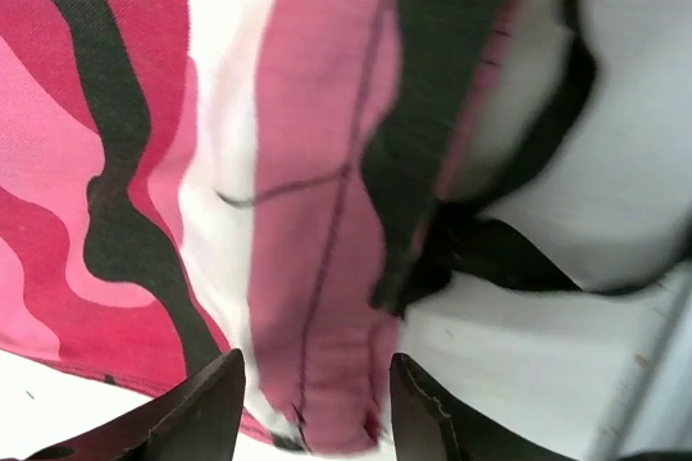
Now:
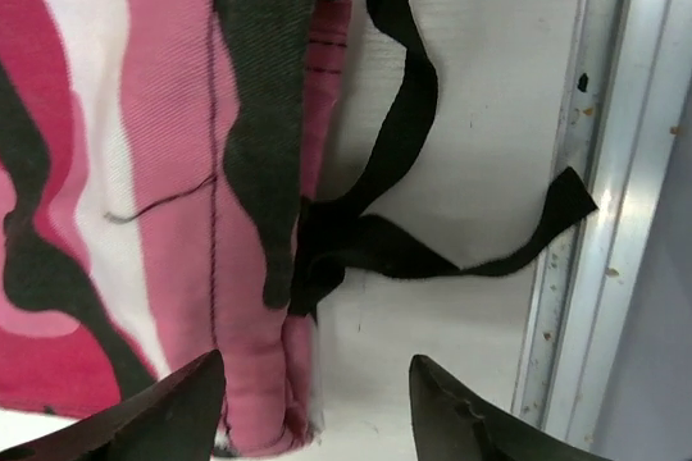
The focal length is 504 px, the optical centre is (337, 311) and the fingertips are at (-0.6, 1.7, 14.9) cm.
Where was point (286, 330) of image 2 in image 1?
[375, 330]
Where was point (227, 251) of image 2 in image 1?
[344, 246]
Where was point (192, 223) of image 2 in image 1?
[313, 214]
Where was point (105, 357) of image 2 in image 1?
[176, 335]
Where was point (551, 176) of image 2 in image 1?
out of view
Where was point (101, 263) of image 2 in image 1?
[199, 242]
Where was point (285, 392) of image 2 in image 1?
[364, 392]
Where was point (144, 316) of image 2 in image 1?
[235, 301]
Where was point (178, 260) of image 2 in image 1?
[289, 250]
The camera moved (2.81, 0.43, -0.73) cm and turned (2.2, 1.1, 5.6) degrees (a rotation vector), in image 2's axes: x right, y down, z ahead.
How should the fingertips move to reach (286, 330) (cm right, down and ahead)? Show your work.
Same point in image 1: (375, 330)
Lens distortion: small
Corrected for the turn = (375, 330) rotated by (-2.2, -1.1, -5.6) degrees = (368, 346)
Shift in x = 368 − 286 = 82 px
Pixels from centre = 368 − 337 = 31 px
Depth = (focal length × move right − pixels from centre × move ahead) ÷ shift = (504 × 2.81 − 31 × (-0.73)) ÷ 82 = (1416.24 − (-22.63)) ÷ 82 = 1438.87 ÷ 82 = 17.5 cm
Right of the camera = (x − centre x) × depth ÷ focal length = (286 − 337) × 17.5 ÷ 504 = -1.8 cm
Down from the camera = (y − centre y) × depth ÷ focal length = (330 − 311) × 17.5 ÷ 504 = 0.7 cm
From the fingertips = (right, down, depth) − fingertips = (-1.8, 0.7, 17.5) − (-0.6, 1.7, 14.9) = (-1.2, -1.0, 2.6) cm
Between the fingers? no
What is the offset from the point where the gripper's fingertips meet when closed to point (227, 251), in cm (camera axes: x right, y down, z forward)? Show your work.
Same point in image 1: (344, 246)
Lens distortion: small
Corrected for the turn = (344, 246) rotated by (-2.2, -1.1, -5.6) degrees = (329, 266)
Shift in x = 329 − 227 = 102 px
Pixels from centre = 329 − 337 = -8 px
Depth = (focal length × move right − pixels from centre × move ahead) ÷ shift = (504 × 2.81 − (-8) × (-0.73)) ÷ 102 = (1416.24 − 5.84) ÷ 102 = 1410.4 ÷ 102 = 13.8 cm
Right of the camera = (x − centre x) × depth ÷ focal length = (227 − 337) × 13.8 ÷ 504 = -3.0 cm
Down from the camera = (y − centre y) × depth ÷ focal length = (251 − 311) × 13.8 ÷ 504 = -1.6 cm
From the fingertips = (right, down, depth) − fingertips = (-3.0, -1.6, 13.8) − (-0.6, 1.7, 14.9) = (-2.4, -3.3, -1.1) cm
Between the fingers? no
